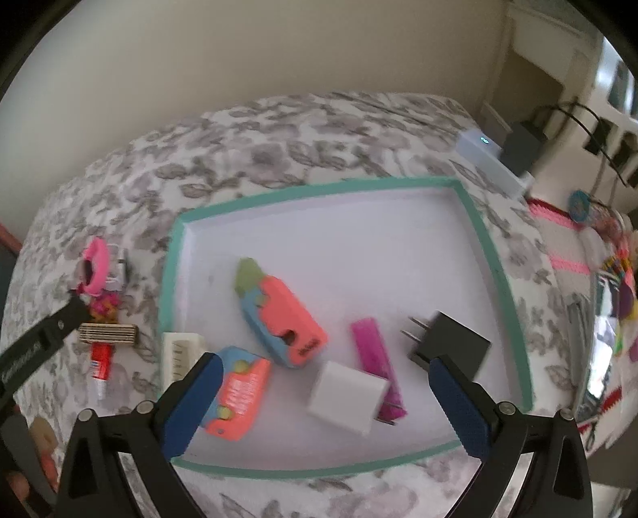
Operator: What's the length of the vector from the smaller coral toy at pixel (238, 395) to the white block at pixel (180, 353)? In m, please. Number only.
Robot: 0.059
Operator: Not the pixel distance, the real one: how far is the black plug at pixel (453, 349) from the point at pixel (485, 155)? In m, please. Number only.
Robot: 0.257
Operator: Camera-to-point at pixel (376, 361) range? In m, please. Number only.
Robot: 0.166
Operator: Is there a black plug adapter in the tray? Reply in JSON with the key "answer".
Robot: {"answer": "yes"}
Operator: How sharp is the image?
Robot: Slightly soft and grainy
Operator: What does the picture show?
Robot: A gripper reaches over a white tray with a green rim, holding colourful toy-like items, plug adapters and a pink packet, on a floral-patterned cloth.
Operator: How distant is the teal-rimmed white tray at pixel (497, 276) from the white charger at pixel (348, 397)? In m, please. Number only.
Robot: 0.163
